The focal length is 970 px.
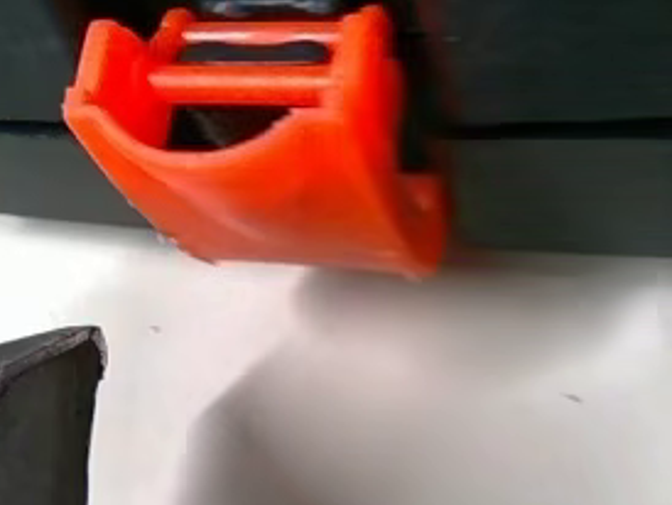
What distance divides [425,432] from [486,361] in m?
0.011

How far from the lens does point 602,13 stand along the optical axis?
2.98 inches

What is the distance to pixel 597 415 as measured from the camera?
108 mm

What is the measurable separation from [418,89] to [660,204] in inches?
1.14

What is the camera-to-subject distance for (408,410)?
11.4 cm

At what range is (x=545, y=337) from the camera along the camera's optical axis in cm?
11.5

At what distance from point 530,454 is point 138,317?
2.24 inches

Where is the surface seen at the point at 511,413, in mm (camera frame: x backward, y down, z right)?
(-110, 18, 20)

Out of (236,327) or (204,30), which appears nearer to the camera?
(204,30)

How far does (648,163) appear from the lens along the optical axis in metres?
0.092

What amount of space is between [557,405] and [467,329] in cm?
1.5

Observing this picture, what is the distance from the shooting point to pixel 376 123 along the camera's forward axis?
3.19 inches

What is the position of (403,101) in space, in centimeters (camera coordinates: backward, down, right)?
(-8.8, -1.3, 0.6)

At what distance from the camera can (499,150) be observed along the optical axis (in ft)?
0.311

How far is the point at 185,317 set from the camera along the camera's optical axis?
0.130 m

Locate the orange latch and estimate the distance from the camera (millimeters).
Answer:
(258,143), 79 millimeters

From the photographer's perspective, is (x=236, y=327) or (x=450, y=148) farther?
(x=236, y=327)
